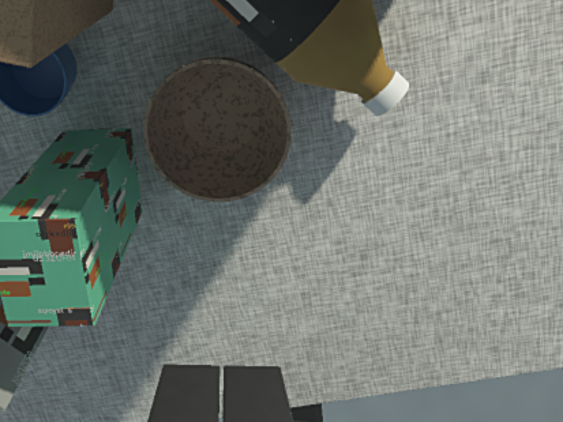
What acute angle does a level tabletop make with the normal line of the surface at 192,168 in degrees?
25

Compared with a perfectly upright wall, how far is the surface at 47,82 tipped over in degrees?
90

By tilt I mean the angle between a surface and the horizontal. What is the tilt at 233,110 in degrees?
0

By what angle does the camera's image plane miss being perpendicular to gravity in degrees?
24

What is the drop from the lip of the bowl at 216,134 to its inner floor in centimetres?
4.6

